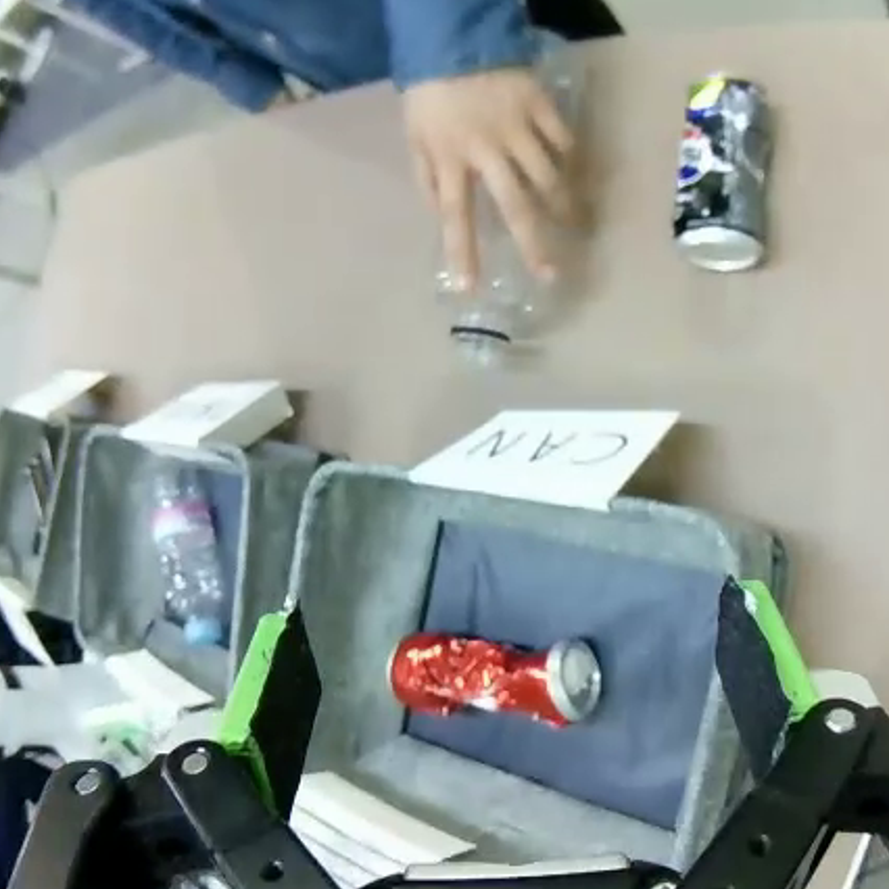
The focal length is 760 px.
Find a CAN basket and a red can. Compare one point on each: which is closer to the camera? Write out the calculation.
CAN basket: at (364, 537), depth ~ 51.9 cm
Red can: at (495, 681), depth ~ 43.8 cm
Depths: 43.8 < 51.9
Closer to the camera: red can
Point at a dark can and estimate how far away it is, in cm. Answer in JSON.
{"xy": [718, 172], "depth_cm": 41.1}
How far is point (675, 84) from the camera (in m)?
0.482
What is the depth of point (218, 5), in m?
0.572
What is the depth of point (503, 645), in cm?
45.9
